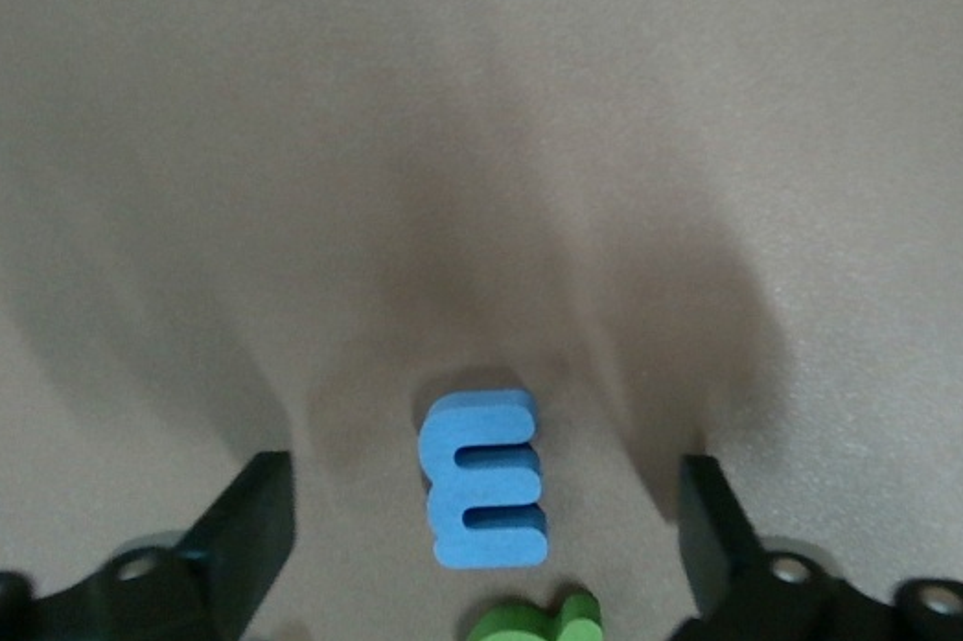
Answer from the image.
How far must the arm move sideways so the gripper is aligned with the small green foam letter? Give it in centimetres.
1.2 centimeters to the right
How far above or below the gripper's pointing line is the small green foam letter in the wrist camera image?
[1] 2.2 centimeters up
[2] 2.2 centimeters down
[2]
